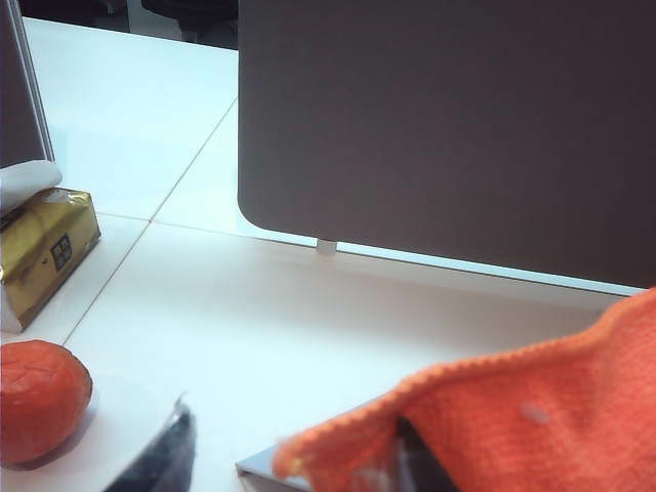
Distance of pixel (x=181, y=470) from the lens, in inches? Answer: ~3.5 inches
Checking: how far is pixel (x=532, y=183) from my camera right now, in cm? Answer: ~45.4 centimeters
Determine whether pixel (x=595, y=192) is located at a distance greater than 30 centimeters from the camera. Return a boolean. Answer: True
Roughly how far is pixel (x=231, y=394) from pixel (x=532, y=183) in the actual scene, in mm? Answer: ~337 millimeters
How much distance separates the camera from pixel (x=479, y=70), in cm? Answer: ~39.3 centimeters
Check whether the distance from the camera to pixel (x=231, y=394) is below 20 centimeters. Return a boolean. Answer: False
